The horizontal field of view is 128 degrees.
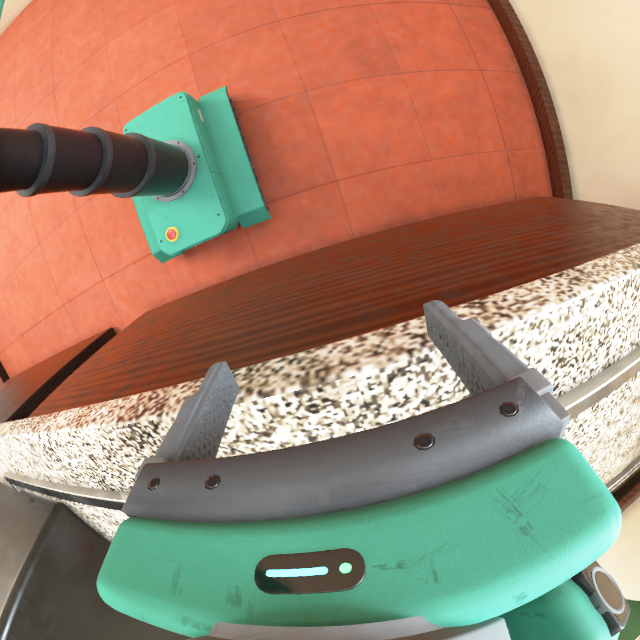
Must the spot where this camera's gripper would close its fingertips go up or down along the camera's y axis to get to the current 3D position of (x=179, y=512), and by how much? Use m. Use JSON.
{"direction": "down", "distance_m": 0.030}

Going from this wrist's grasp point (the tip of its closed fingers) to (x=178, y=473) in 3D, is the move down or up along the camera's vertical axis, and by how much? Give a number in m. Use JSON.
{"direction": "down", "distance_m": 0.026}

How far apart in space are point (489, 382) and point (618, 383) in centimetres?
27.7

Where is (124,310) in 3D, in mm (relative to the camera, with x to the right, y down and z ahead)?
(-925, -45, 1136)

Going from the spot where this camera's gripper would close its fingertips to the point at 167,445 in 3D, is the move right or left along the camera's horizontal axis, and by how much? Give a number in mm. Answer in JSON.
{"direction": "left", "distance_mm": 63}

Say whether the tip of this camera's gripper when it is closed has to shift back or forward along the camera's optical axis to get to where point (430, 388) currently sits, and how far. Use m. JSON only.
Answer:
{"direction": "forward", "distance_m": 0.030}

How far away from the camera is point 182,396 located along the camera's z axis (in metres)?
0.211

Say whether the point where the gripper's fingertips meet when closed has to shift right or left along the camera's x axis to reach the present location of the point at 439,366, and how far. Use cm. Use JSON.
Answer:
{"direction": "right", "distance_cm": 7.5}

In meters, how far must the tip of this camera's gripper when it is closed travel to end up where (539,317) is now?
0.155

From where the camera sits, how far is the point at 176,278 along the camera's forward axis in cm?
108.7

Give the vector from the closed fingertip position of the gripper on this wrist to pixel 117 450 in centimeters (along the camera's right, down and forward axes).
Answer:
(-20.3, 11.3, 6.0)

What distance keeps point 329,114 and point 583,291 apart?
3.342ft

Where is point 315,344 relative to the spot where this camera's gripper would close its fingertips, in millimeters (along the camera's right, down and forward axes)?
(-9, 15, 206)

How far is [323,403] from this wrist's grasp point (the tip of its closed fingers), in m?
0.051

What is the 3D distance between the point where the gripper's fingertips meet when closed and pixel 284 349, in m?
0.227

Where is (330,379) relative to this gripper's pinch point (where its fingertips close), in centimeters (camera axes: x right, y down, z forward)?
(0.4, 2.2, 2.7)

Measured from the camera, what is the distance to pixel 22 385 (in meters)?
0.821

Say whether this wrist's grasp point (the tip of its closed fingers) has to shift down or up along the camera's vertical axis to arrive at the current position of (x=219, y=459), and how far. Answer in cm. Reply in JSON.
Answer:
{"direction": "down", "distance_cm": 2.1}

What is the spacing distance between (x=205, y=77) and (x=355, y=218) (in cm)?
84.1

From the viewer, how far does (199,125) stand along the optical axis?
0.685 metres
